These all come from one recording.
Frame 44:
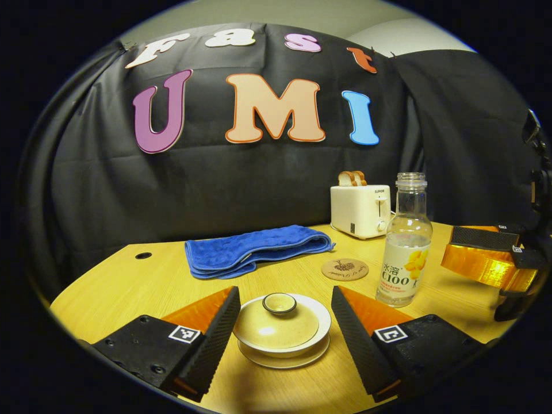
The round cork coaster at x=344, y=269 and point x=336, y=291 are 19.5 cm apart.
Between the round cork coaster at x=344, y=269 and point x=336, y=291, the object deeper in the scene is the round cork coaster at x=344, y=269.
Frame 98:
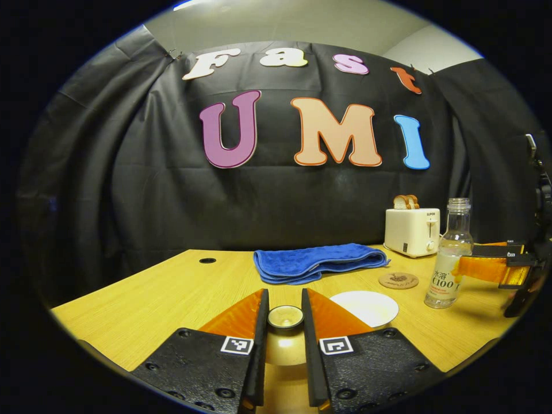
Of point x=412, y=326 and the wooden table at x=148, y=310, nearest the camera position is point x=412, y=326.
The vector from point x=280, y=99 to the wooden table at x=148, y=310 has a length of 84.3 cm.
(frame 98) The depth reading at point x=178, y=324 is 19.0 cm.
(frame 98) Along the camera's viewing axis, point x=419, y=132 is 59.6 cm out.
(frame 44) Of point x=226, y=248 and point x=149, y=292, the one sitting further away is point x=226, y=248.
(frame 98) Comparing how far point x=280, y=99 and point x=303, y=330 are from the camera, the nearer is point x=303, y=330.
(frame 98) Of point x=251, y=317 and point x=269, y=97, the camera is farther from point x=269, y=97.
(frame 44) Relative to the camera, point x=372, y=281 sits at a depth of 25.6 cm.
